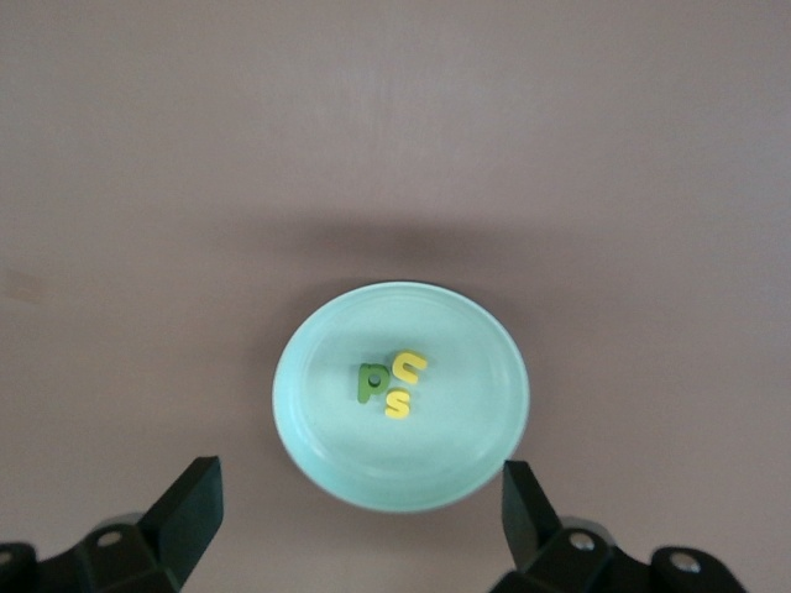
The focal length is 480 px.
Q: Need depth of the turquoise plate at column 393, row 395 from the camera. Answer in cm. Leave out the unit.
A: 39.2
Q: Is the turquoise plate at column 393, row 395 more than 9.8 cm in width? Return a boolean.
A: True
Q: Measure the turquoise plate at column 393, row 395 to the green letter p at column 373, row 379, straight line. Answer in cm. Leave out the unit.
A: 2.1
